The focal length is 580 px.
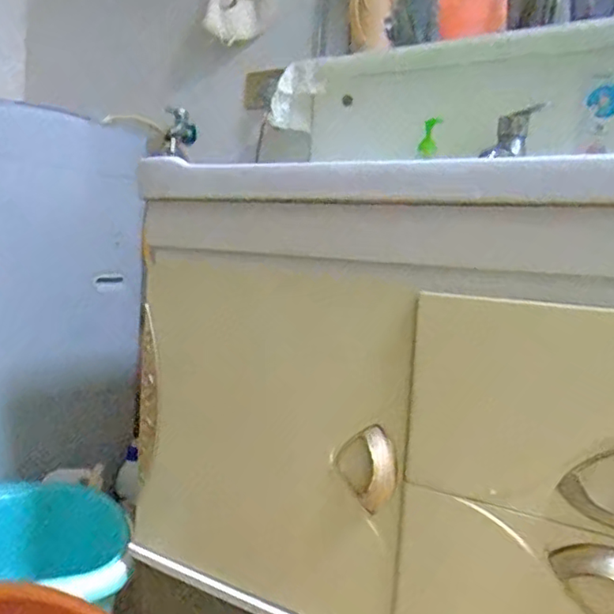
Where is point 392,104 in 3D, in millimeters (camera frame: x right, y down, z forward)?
(156, -371, 1059)

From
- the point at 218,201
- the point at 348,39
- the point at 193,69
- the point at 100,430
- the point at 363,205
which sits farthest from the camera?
the point at 193,69

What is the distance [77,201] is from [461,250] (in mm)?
942

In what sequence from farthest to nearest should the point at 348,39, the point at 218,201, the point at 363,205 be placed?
1. the point at 348,39
2. the point at 218,201
3. the point at 363,205

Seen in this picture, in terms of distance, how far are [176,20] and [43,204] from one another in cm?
52.4

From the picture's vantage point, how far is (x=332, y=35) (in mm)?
1074

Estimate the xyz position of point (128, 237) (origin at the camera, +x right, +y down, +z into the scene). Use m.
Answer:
(-0.386, -0.150, 1.233)

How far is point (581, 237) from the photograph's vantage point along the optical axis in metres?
0.509

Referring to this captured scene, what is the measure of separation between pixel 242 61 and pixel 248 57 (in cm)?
1.5

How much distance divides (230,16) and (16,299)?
74.7 cm

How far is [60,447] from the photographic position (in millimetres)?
1162

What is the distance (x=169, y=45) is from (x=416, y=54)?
646 mm

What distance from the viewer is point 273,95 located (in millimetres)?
1050

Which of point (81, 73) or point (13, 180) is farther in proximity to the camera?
point (81, 73)

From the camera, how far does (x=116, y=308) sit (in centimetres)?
122.2

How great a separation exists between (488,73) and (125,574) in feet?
3.069

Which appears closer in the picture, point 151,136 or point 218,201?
point 218,201

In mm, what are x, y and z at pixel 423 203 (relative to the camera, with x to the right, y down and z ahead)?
(113, -101, 563)

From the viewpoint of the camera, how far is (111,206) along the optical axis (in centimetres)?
122.8

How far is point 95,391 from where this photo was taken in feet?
3.931

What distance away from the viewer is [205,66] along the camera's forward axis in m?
1.281

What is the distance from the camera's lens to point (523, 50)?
84.6 centimetres
